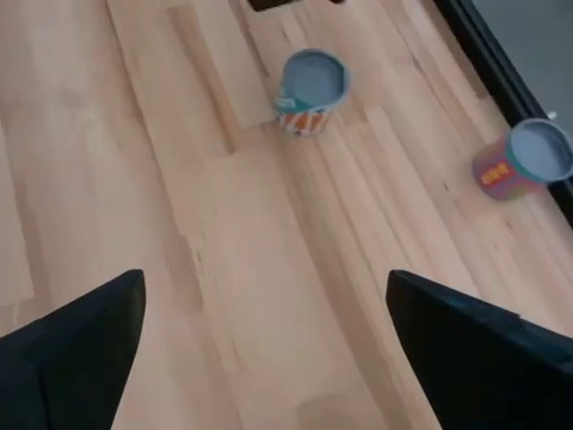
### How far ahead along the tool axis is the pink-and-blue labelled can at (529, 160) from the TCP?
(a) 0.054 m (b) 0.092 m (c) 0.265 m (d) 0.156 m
(c)

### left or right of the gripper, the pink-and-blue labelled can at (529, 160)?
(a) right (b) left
(a)

